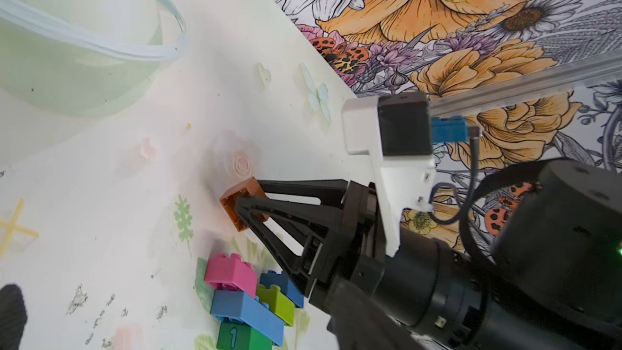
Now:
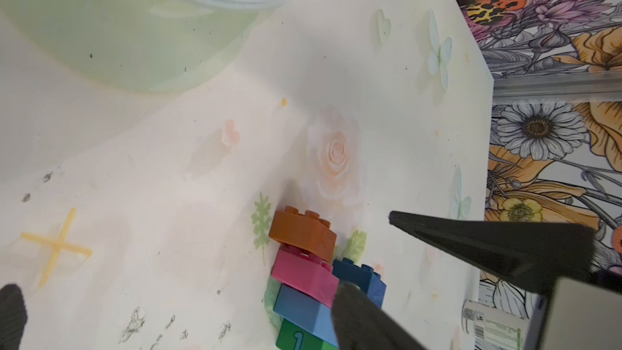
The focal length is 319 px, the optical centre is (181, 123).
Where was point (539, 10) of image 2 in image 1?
[379, 58]
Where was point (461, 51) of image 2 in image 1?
[337, 94]
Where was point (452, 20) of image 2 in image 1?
[322, 71]
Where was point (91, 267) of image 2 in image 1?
[38, 247]
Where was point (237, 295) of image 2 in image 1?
[170, 280]
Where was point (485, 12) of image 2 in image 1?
[346, 64]
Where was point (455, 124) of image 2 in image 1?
[345, 149]
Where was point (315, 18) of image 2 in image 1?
[205, 67]
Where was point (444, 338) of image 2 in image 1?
hidden
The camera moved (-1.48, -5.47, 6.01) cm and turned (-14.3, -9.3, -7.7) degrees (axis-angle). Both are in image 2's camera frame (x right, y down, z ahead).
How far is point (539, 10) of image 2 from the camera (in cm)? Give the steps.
Match in image 1: (379, 58)
Lens distortion: small, but non-square pixels can throw off triangulation
Estimated depth ~ 50.6 cm
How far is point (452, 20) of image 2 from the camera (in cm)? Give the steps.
Match in image 1: (322, 71)
Lens distortion: small, but non-square pixels can throw off triangulation
Estimated depth ~ 50.2 cm
